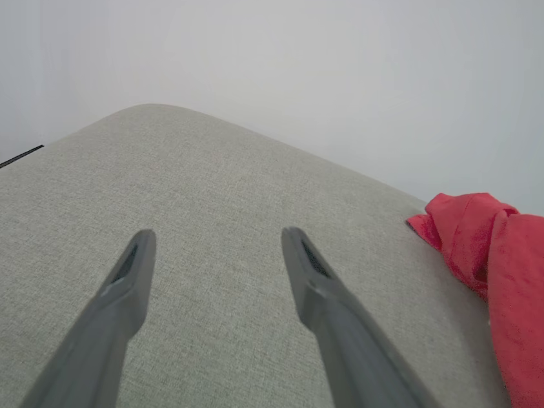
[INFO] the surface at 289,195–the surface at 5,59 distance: 69.8 centimetres
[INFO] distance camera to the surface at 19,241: 19.8 centimetres
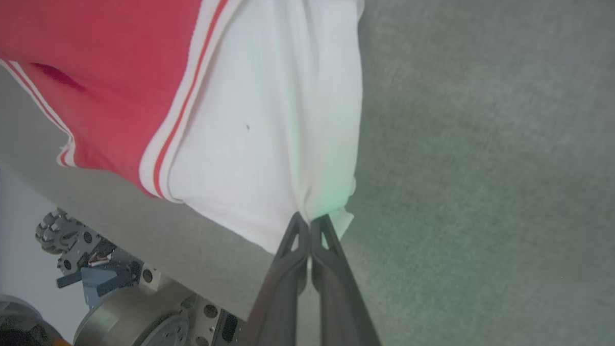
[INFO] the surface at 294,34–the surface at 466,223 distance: 11.4 centimetres
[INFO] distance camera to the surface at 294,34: 11.0 centimetres
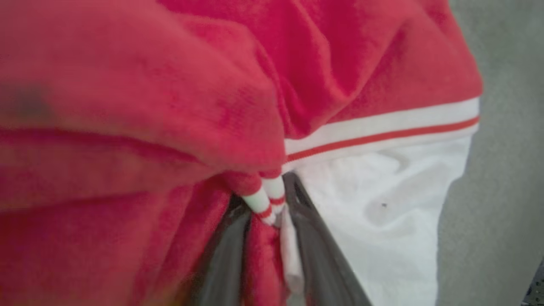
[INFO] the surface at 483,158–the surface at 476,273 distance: 8.0 centimetres
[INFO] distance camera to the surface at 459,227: 13.2 centimetres
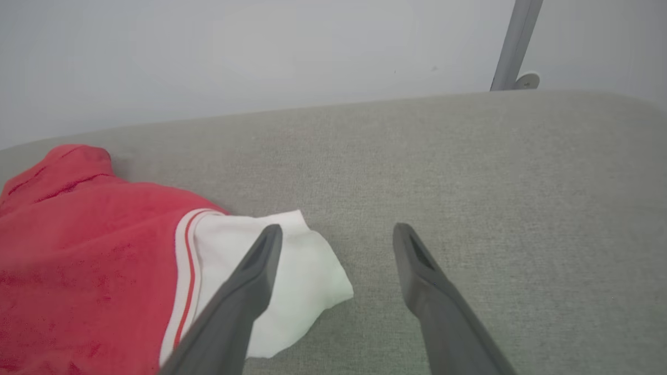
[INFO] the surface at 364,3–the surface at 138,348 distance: 45.2 centimetres
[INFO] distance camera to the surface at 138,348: 15.7 centimetres
